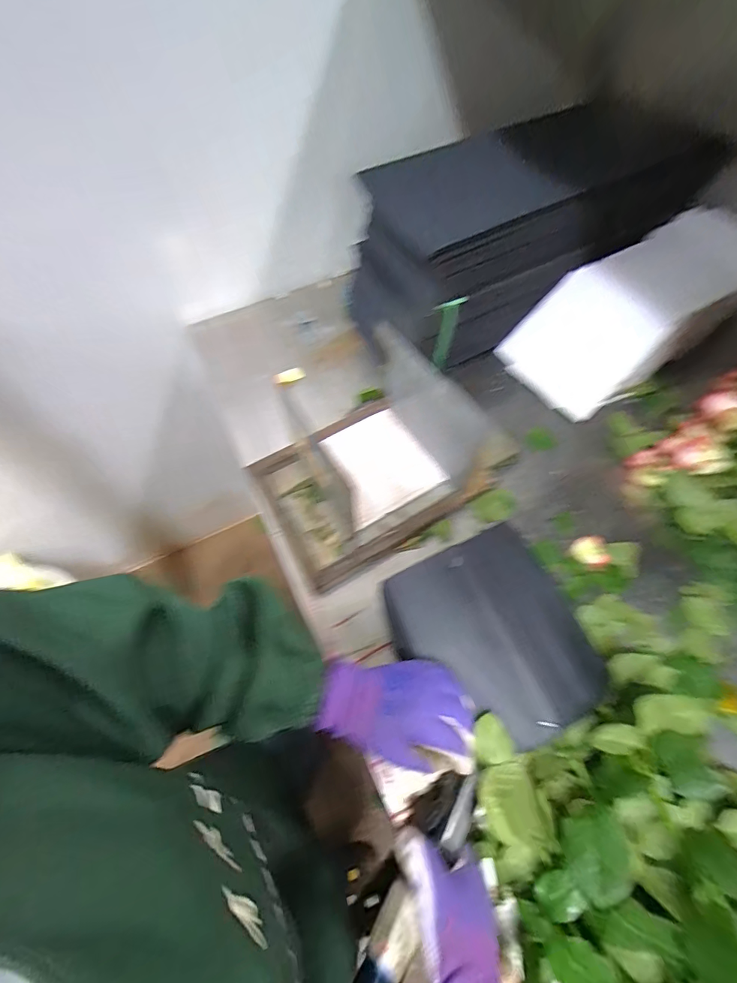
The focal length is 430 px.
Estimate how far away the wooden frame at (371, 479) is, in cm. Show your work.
Endpoints: (294, 557), (493, 446)
Real span ≈ 32.8 cm
Span in pixels = sqrt((493 - 294)^2 + (557 - 446)^2) = 228 px
Distance = focal length * real span / span in pixels = 430 * 32.8 / 228 = 61.9 cm
